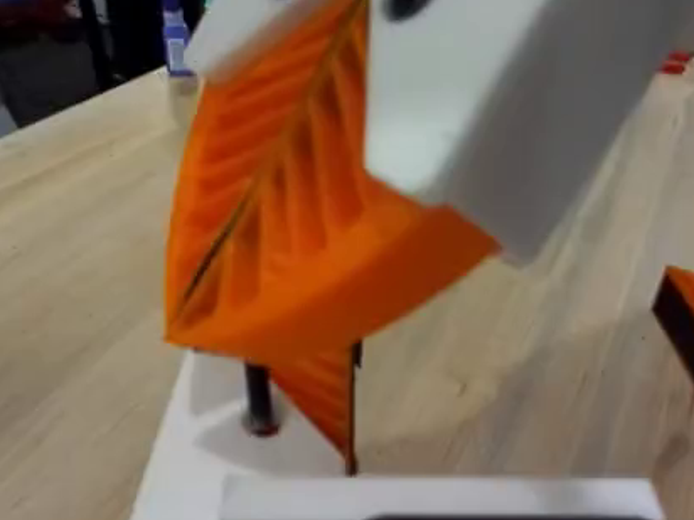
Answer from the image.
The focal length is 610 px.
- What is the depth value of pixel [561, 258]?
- Maybe 48.2 cm.
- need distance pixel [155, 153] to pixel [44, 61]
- roughly 295.2 cm
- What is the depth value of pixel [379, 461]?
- Roughly 33.5 cm.
